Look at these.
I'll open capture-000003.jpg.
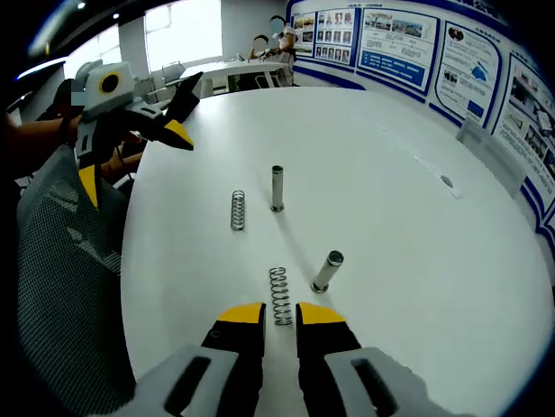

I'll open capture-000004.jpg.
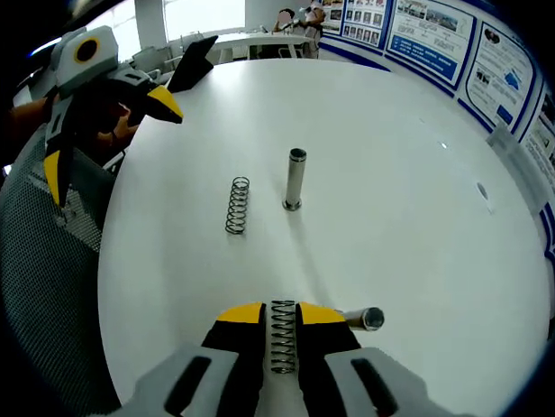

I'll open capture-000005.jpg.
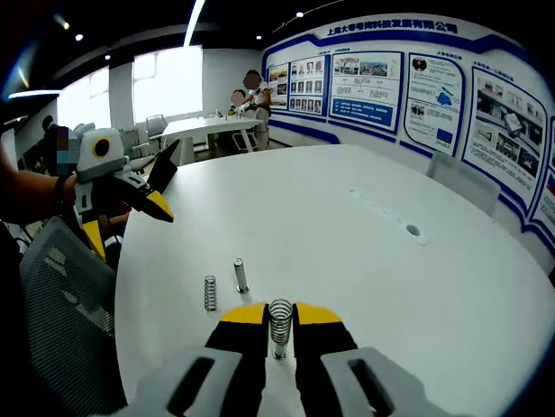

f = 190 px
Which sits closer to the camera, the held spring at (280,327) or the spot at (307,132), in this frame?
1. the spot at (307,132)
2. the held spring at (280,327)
2

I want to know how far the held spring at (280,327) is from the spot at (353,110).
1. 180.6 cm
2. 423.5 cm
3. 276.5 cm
3

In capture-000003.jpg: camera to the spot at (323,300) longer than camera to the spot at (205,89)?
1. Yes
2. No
2

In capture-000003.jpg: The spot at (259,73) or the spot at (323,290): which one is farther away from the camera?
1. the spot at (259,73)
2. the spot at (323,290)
1

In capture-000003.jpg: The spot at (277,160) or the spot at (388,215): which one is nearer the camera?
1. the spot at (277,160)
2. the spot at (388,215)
2

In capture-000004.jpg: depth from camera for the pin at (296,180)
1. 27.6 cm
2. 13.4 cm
2

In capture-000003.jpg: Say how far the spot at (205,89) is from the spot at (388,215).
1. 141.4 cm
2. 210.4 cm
2

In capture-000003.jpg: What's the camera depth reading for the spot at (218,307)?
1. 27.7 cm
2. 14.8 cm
2

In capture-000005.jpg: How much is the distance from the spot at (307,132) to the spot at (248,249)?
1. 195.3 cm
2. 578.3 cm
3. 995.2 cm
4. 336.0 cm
4

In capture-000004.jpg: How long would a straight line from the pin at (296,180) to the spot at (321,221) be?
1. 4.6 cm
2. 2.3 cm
1

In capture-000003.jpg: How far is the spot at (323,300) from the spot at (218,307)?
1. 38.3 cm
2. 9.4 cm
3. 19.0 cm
2

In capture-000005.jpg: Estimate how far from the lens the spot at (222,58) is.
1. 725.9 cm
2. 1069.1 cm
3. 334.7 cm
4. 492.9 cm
3

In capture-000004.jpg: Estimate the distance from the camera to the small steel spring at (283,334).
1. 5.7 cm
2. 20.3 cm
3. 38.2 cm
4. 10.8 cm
4

